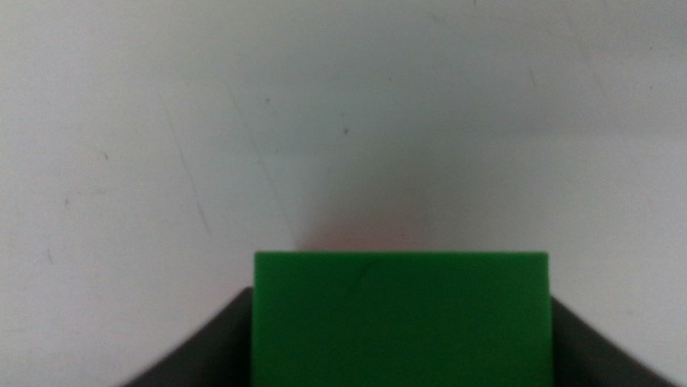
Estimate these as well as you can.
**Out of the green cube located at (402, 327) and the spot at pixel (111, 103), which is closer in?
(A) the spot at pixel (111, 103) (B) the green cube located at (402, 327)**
B

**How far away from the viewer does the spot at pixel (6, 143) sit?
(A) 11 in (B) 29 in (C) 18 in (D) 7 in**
D

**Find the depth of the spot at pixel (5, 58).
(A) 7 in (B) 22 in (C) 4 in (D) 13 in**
A

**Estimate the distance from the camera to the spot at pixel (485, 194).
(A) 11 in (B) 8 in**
B

